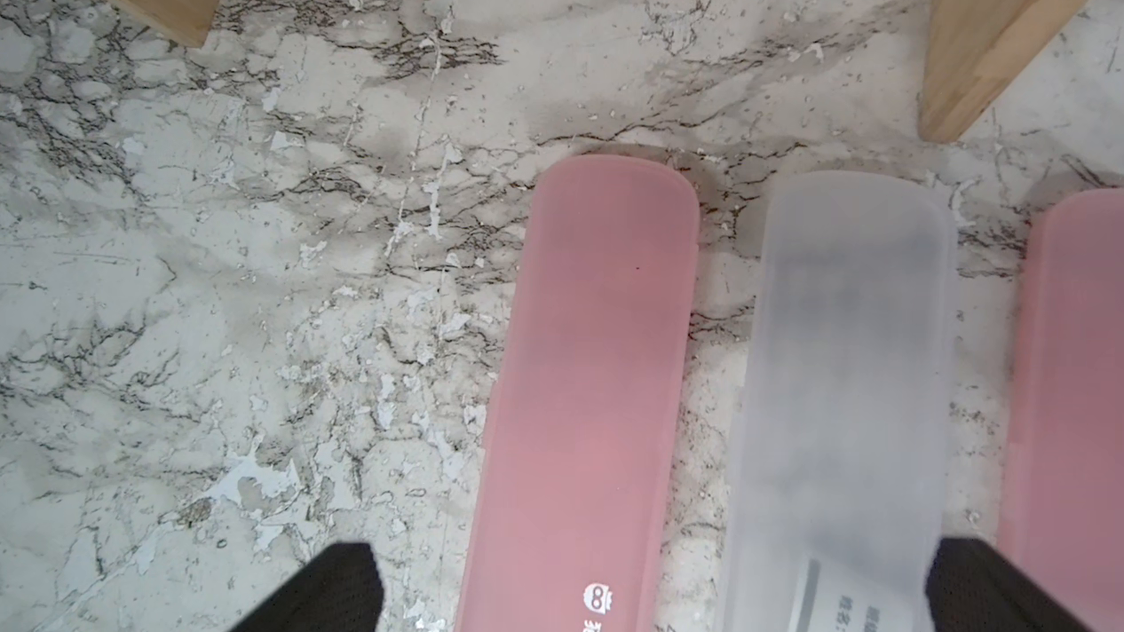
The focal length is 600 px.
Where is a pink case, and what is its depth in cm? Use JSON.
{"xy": [558, 591], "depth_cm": 23.2}
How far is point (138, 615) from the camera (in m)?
0.267
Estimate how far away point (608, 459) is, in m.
0.241
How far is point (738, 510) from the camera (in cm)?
24.0
